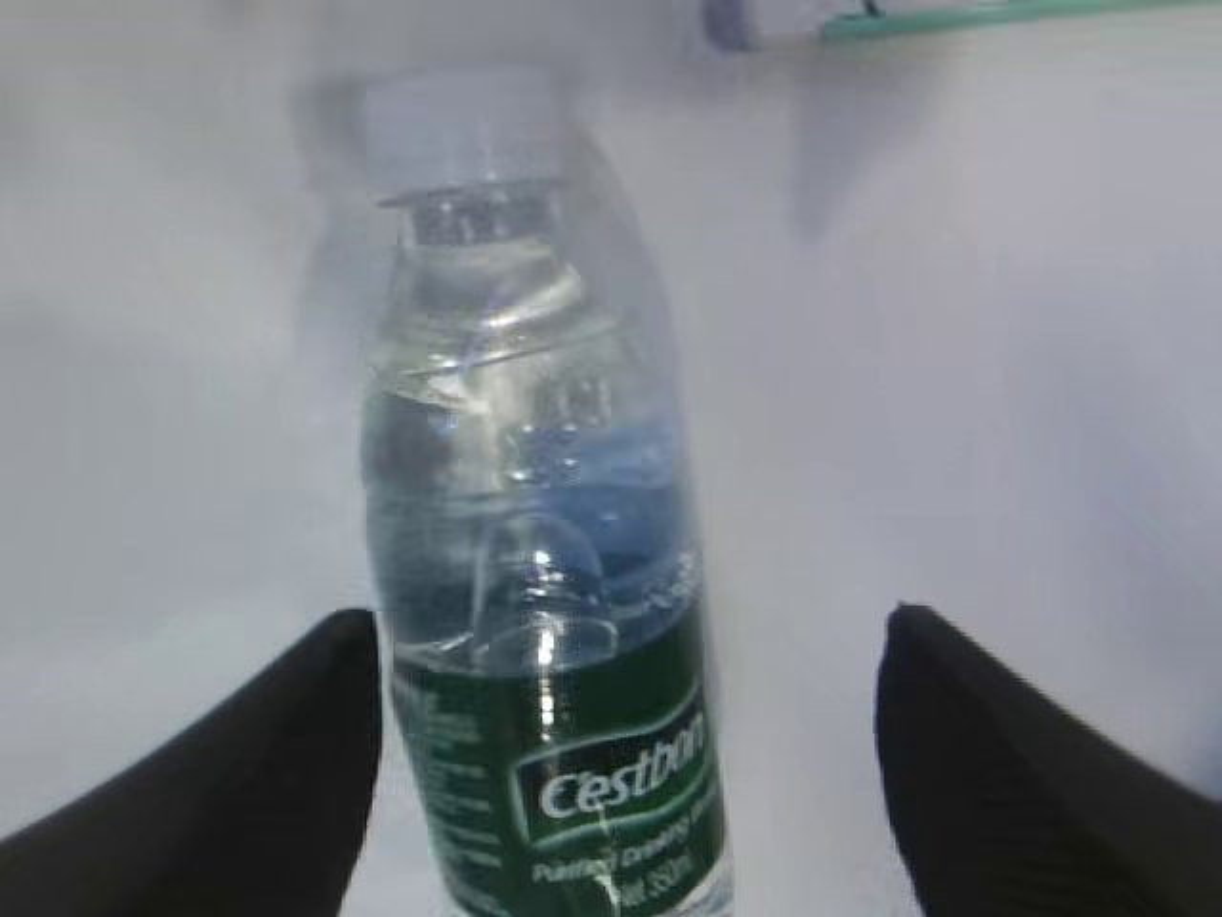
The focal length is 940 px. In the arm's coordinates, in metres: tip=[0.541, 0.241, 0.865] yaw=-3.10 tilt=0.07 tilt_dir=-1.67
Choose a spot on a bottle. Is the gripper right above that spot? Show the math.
Bottle: at (537, 554)
Going straight down, the gripper lands at: (625, 539)
Gap right in the picture: about -0.014 m
Gap up in the picture: about 0.000 m
Picture right, in the arm's axes = (cos(yaw), sin(yaw)) = (cos(-3.10), sin(-3.10)) = (-0.999, -0.042)
Picture up, in the arm's axes = (-sin(yaw), cos(yaw)) = (0.042, -0.999)
Move = gap right * picture right + gap up * picture up = -0.014 * (-0.999, -0.042) + 0.000 * (0.042, -0.999) = (0.014, 0.001) m
New position = tip + move = (0.541, 0.241) + (0.014, 0.001) = (0.555, 0.242) m
Distance to move = sqrt(0.014^2 + 0.001^2) = 0.014 m
Lined up (within 0.02 m)? 0.014 < 0.02, so yes
